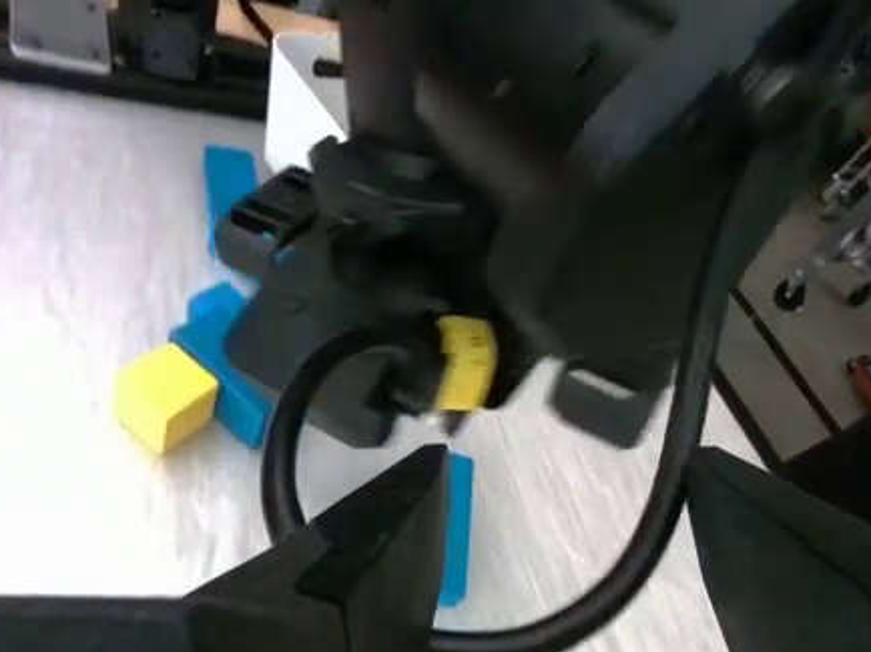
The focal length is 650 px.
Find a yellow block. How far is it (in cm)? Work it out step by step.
Position in the image: (169, 390)
Edges: (130, 363), (198, 431)
Span in pixels = √((198 - 130)² + (431 - 363)²) = 96 px
True span ≈ 4.1 cm
Distance = focal length · true span / span in pixels = 650 · 4.1 / 96 = 27.8 cm
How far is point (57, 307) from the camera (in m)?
0.31
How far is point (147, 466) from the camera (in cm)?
28.0
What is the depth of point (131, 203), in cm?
36.5
